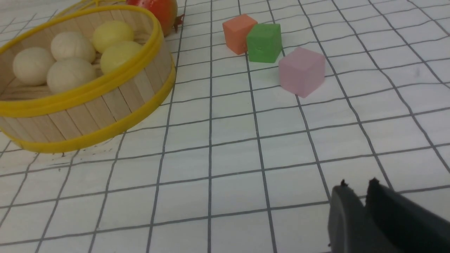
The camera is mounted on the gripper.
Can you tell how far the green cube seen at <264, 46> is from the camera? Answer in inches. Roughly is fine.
15 inches
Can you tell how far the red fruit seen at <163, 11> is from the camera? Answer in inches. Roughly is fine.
18 inches
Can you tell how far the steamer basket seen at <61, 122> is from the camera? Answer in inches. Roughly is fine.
12 inches
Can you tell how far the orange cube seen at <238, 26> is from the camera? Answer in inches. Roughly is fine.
16 inches
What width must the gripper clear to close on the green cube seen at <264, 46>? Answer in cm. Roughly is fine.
4 centimetres
